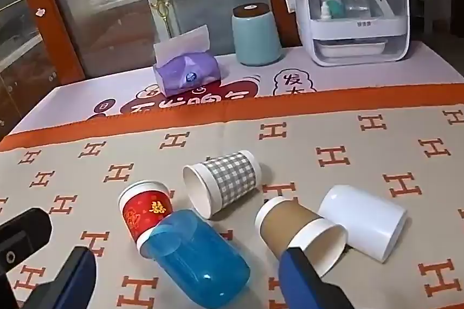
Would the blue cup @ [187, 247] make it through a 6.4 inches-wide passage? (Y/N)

Y

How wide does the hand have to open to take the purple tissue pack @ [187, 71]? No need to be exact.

3 inches

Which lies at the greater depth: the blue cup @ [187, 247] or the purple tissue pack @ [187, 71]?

The purple tissue pack

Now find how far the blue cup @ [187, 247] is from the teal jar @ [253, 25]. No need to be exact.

22 inches

